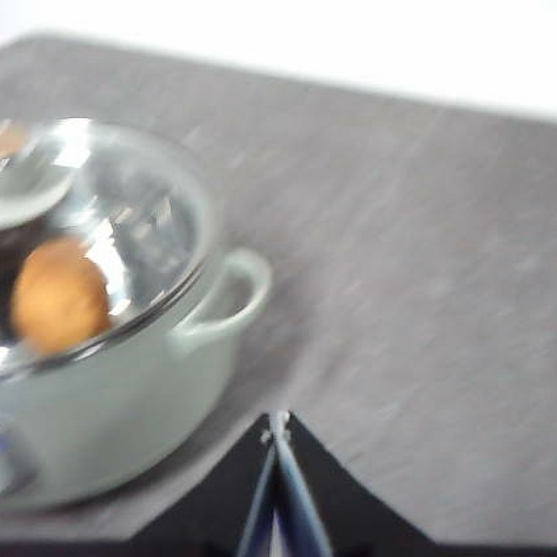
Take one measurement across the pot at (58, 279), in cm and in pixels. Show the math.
Actual size ≈ 26.5 cm
Edge pixels: (57, 121), (61, 502)
Size in the image = √((61 - 57)² + (502 - 121)²) = 381 px
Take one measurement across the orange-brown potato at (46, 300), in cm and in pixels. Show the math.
Actual size ≈ 6.3 cm
Edge pixels: (11, 318), (101, 273)
Size in the image = √((101 - 11)² + (318 - 273)²) = 101 px
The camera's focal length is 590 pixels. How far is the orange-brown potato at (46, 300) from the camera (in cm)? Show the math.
Depth = focal length × actual size / size in the image = 590 × 6.3 / 101 = 36.8 cm
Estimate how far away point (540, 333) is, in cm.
46.9
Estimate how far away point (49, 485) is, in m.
0.340
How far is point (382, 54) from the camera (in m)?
0.757
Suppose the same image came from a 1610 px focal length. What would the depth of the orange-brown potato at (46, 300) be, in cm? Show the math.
Depth = focal length × actual size / size in the image = 1610 × 6.3 / 101 = 100.4 cm
